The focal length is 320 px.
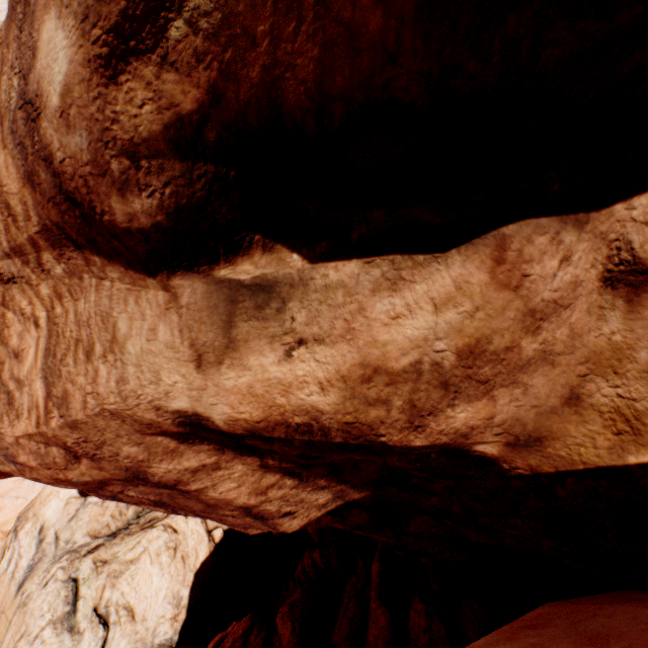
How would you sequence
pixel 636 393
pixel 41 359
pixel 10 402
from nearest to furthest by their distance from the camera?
1. pixel 636 393
2. pixel 41 359
3. pixel 10 402

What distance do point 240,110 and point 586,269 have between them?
2.92 meters

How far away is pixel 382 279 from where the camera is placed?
2660mm

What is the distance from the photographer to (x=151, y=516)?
542 inches

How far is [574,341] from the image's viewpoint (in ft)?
9.01

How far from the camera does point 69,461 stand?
4055 mm

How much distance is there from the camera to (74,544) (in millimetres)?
11688

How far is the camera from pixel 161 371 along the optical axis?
3.20 meters

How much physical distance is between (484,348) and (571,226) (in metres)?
1.20

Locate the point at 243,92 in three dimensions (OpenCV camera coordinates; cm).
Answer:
(-50, -143, 201)

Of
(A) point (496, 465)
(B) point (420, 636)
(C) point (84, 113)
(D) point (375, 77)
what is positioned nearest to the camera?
(D) point (375, 77)

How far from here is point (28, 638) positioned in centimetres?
958

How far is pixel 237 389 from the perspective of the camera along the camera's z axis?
3.04 m

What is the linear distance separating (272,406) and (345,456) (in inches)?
38.5

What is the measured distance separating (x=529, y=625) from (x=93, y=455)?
4530mm

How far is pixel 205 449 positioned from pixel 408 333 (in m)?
3.03

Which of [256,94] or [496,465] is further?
[496,465]

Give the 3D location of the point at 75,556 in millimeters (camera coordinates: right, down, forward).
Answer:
(-8667, 8102, 11297)

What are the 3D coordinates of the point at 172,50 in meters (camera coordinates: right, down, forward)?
(-0.91, -1.64, 1.94)

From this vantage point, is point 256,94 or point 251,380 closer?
point 256,94

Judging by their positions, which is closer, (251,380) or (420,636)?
(251,380)

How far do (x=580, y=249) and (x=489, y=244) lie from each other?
0.80 m

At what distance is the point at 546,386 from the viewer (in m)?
2.72
